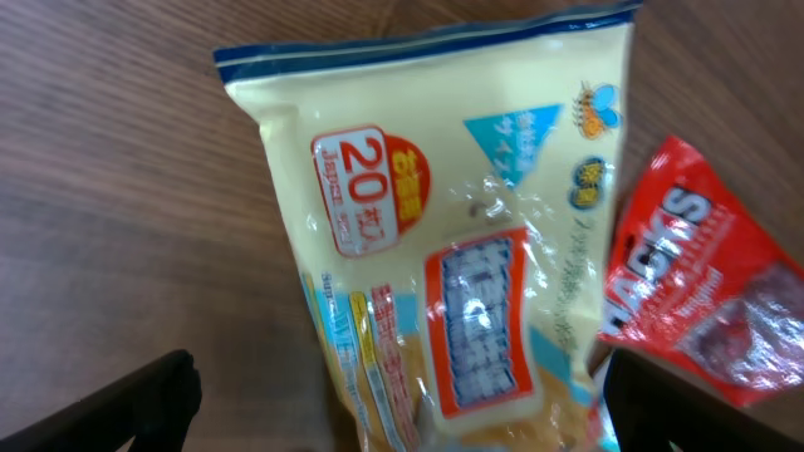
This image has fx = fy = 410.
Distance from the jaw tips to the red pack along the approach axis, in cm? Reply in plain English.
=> Along the gripper's pointing direction, the red pack lies ahead of the fingertips by 11.0 cm.
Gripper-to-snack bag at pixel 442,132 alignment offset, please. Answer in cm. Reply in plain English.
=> The in-plane displacement between the gripper axis and the snack bag at pixel 442,132 amounts to 1.3 cm right and 4.3 cm up.
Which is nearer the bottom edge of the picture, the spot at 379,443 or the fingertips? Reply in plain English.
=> The spot at 379,443 is nearer the bottom of the picture than the fingertips.
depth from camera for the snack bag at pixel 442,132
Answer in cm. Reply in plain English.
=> Measured from the camera, the snack bag at pixel 442,132 is 12.4 cm away.
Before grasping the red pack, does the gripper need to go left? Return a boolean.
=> false
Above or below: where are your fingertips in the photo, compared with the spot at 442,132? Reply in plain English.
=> In the photo, the fingertips are below the spot at 442,132.
